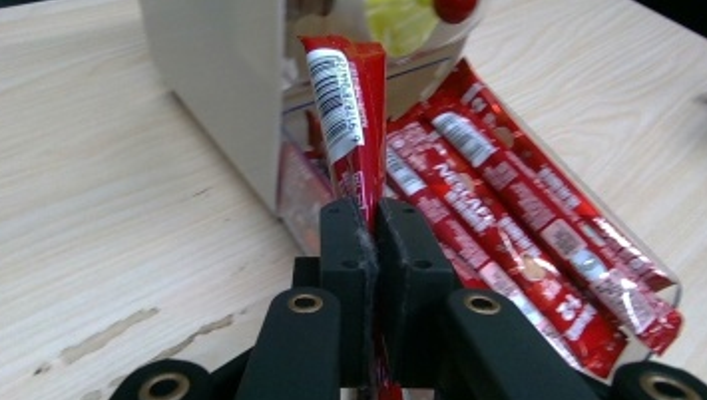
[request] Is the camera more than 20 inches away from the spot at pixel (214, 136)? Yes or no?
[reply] No
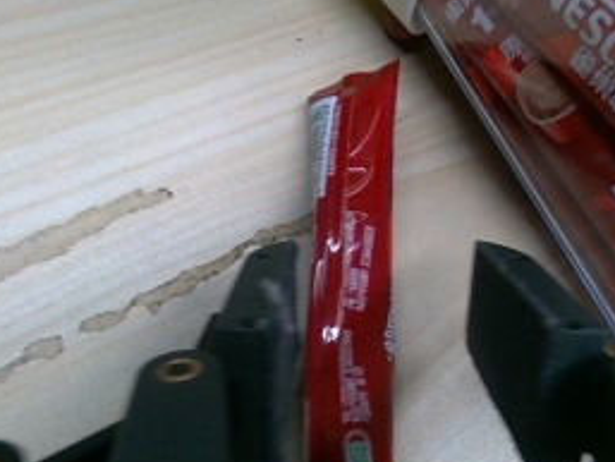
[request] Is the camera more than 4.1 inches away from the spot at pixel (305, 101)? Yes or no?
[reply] Yes
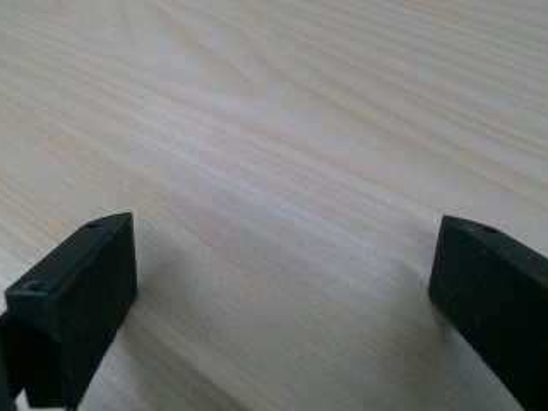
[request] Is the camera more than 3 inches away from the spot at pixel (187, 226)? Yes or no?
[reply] Yes
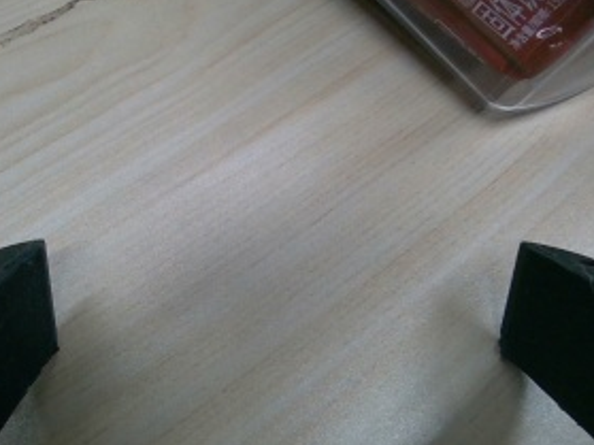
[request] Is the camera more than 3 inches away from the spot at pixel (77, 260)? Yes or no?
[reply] Yes
